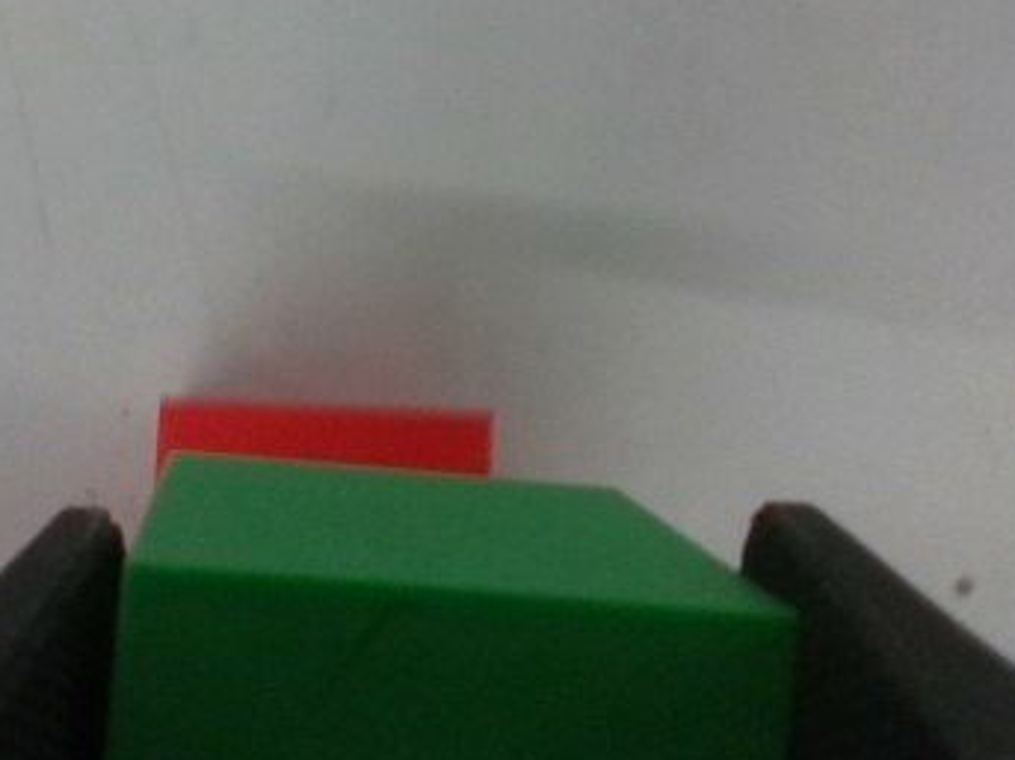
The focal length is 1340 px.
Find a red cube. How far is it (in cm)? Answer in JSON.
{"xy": [324, 439], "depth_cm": 23.5}
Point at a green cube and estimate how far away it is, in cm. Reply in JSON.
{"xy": [454, 652], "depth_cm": 10.2}
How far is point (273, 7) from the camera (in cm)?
25.0
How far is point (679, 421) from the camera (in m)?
0.252
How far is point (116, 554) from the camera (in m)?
0.114
